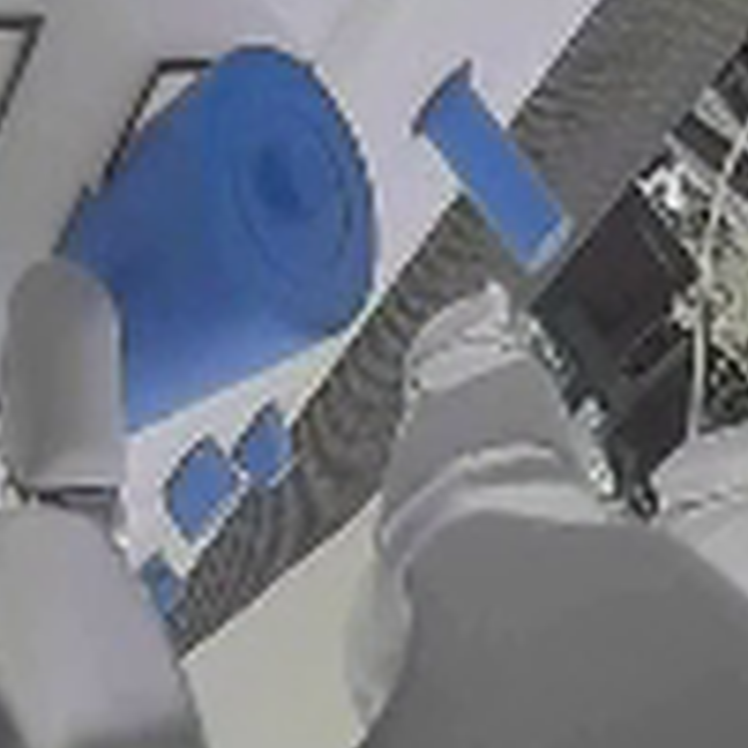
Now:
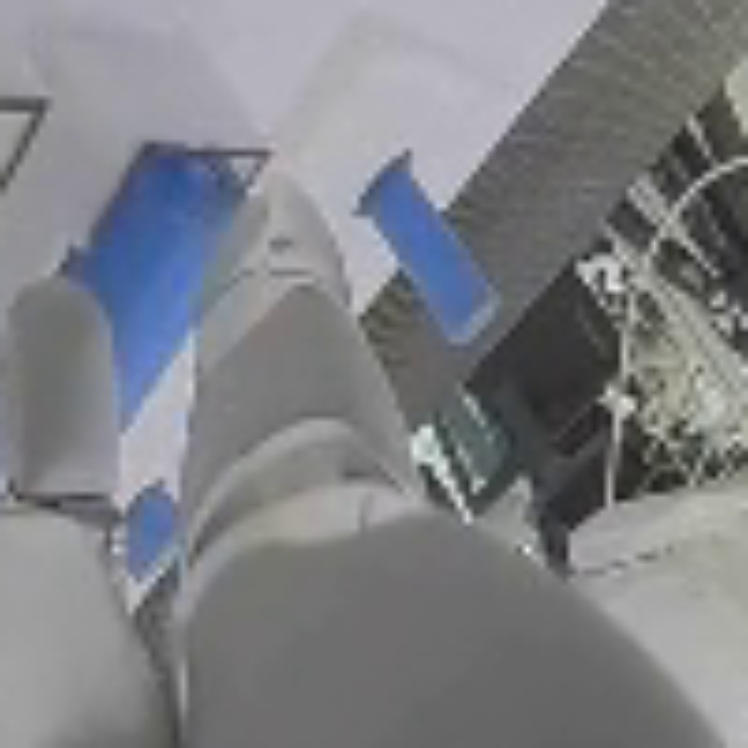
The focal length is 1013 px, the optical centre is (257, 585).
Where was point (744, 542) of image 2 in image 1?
out of view
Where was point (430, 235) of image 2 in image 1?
[495, 155]
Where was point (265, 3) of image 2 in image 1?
out of view
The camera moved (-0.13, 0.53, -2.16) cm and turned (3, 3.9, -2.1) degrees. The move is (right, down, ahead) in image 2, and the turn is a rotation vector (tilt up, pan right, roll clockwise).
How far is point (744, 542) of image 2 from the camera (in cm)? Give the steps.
In image 1: out of view, so can't triangulate
Depth by eye ≈ 37.4 cm
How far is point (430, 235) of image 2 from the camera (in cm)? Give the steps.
In image 1: (495, 155)
Lens distortion: too large to triangulate
Depth by eye ≈ 26.2 cm
